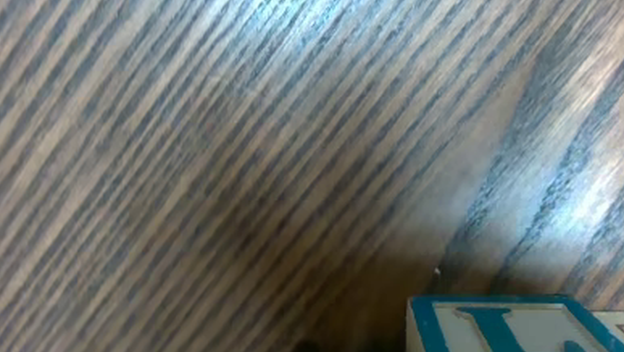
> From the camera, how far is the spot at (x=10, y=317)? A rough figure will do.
Around 0.10 m
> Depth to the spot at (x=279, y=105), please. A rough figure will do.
Around 0.09 m
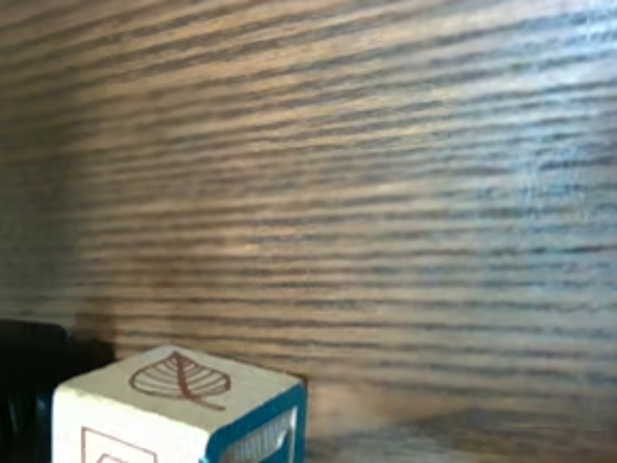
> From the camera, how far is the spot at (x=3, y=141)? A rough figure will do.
Around 0.15 m
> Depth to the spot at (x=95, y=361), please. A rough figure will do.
Around 0.13 m
